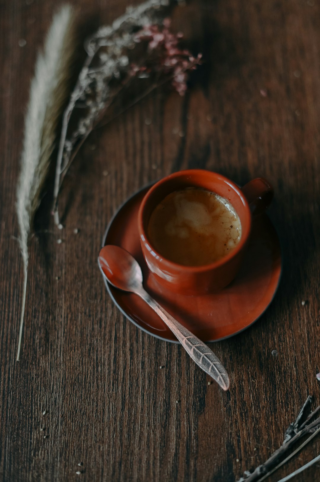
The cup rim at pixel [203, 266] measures 2.7 inches across.
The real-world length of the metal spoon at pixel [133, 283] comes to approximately 4.9 inches.
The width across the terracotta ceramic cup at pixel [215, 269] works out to 2.9 inches.
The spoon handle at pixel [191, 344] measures 0.4 inches across.
